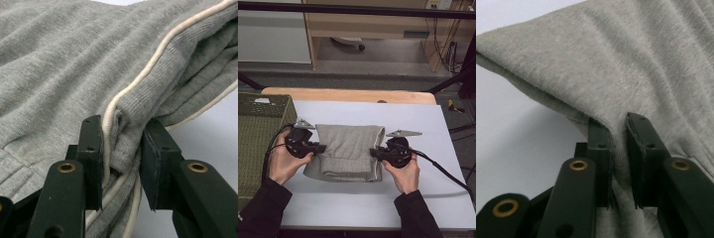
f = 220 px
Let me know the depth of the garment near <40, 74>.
Around 124 millimeters

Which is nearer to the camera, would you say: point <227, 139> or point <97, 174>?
Point <97, 174>

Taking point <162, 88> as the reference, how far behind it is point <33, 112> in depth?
Around 32 millimeters

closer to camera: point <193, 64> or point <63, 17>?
Point <193, 64>

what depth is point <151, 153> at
Around 79 millimeters

